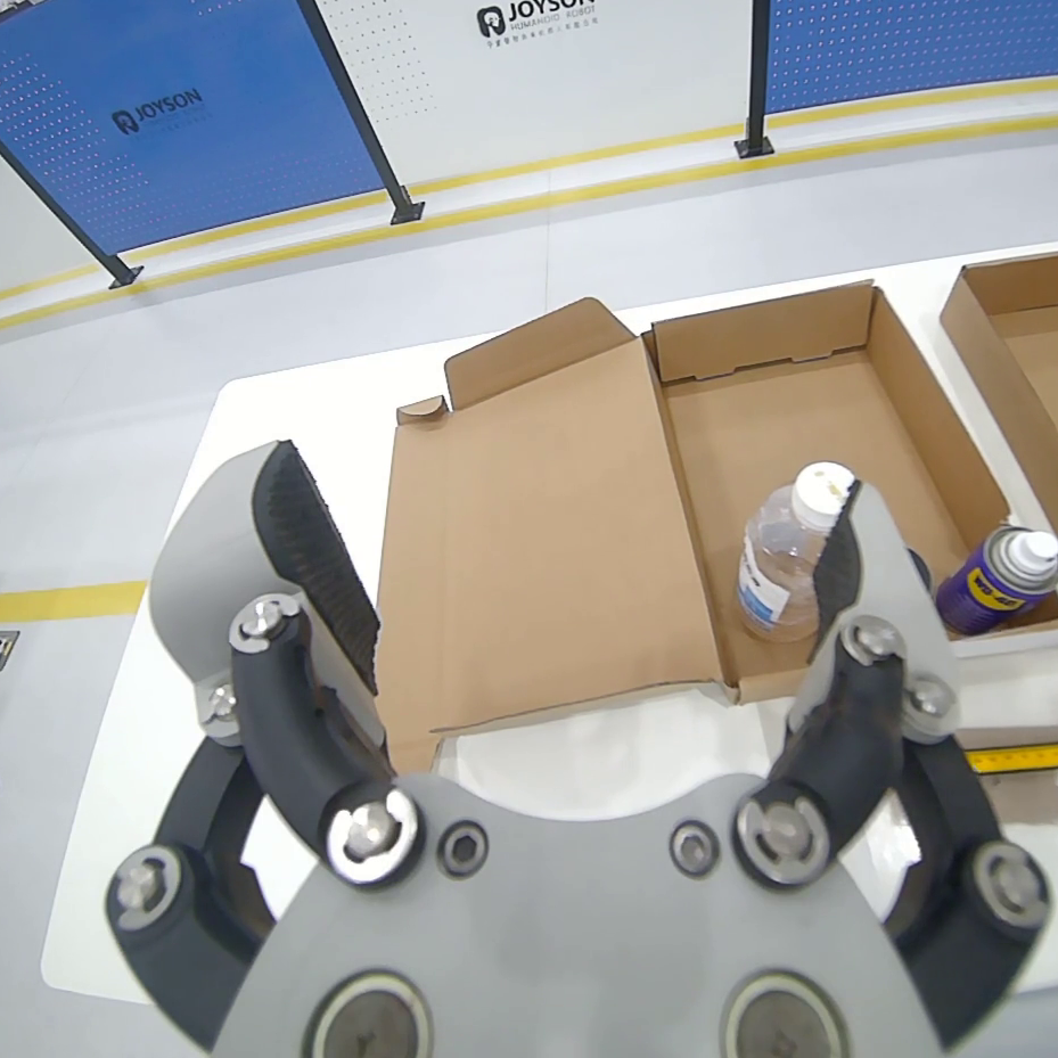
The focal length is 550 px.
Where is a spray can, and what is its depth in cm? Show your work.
Location: (998, 581)
Edge pixels: (973, 553), (1030, 610)
Span in pixels = sqrt((1030 - 973)**2 + (610 - 553)**2) = 81 px
Physical span ~ 4.6 cm
Distance from the camera = focal length * physical span / span in pixels = 550 * 4.6 / 81 = 31.2 cm
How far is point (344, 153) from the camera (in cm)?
215.9
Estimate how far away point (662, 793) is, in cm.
36.8
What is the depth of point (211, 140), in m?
2.065
